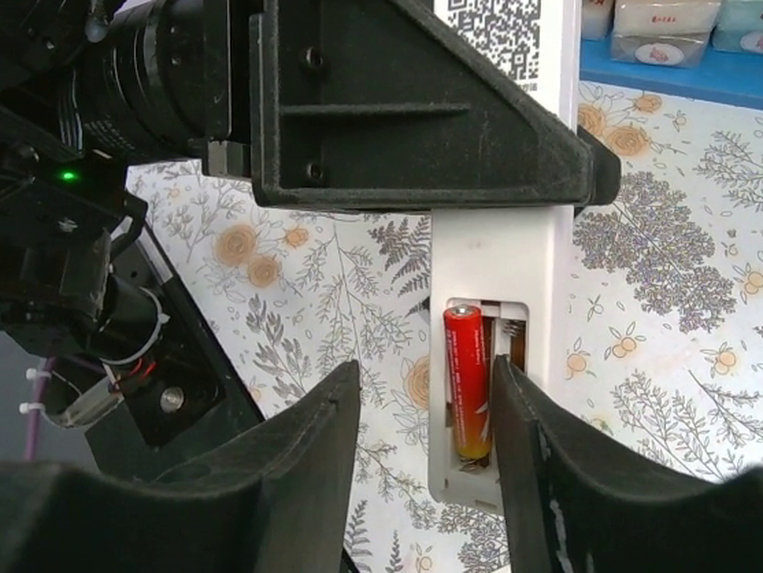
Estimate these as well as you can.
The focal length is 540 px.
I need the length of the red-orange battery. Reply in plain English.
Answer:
It comes to about 43 mm.
